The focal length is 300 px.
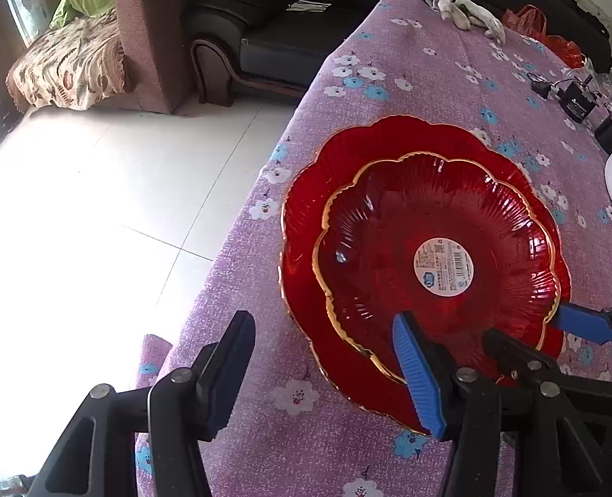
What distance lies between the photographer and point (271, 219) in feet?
0.655

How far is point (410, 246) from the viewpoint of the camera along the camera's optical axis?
0.188 metres

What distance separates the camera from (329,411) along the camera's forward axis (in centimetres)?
15.5

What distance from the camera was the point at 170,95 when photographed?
1.119 m

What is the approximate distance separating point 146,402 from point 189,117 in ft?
4.697

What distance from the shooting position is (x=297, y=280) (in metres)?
0.144

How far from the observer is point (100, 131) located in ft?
3.932

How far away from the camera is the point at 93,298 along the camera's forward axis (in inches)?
36.03

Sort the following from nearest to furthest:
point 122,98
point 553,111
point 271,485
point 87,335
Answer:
point 271,485
point 553,111
point 87,335
point 122,98

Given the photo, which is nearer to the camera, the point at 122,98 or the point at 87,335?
the point at 87,335

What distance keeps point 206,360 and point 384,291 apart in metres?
0.119

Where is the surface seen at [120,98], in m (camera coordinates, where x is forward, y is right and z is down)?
(1.112, -0.935, -0.727)

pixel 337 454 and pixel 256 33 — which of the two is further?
pixel 256 33

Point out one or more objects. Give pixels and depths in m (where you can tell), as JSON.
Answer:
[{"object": "red bag", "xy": [537, 23]}, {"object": "white cloth", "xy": [460, 11], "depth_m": 0.360}, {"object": "small plate", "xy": [397, 228], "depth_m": 0.191}, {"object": "large plate", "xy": [306, 223], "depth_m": 0.158}]

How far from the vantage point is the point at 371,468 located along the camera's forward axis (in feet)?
0.458

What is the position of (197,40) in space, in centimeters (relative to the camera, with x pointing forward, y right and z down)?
(94.0, -46.5, -85.0)

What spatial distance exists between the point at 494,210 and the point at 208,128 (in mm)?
1286

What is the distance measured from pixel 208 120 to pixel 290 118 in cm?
38.1
